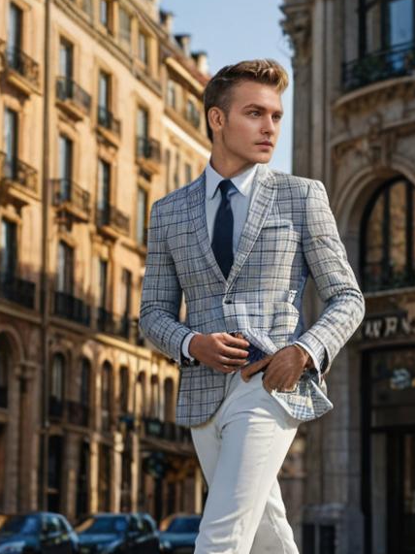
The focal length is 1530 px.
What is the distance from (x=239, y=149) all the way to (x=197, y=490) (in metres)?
62.5

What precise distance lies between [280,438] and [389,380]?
75.0 ft

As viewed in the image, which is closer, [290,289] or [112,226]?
[290,289]

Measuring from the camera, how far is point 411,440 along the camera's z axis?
89.8 feet

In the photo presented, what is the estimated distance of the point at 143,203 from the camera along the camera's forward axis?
5986 cm

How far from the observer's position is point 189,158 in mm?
68270

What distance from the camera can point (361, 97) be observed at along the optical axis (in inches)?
1090

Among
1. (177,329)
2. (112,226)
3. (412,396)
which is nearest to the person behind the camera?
(177,329)

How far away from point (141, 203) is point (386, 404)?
3313 cm

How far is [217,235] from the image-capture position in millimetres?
4739

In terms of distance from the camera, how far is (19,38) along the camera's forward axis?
4737cm

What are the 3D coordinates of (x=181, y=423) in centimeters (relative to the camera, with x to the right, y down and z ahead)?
(-8, 44, 463)

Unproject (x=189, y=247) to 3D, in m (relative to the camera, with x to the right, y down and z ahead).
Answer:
(-0.06, -0.09, 4.78)

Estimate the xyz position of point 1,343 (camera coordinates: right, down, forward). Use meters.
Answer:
(-6.00, 1.95, 44.81)

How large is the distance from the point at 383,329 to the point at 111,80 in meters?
31.0

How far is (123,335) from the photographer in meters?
55.8

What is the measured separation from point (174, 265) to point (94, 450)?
47.1 m

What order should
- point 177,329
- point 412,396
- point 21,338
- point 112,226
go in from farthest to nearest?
point 112,226
point 21,338
point 412,396
point 177,329

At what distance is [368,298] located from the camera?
2681 cm

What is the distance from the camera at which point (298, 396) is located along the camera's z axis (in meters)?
4.58

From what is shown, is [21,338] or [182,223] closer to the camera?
[182,223]

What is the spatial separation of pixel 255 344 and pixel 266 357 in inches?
2.3

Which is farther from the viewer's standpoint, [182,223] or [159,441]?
[159,441]
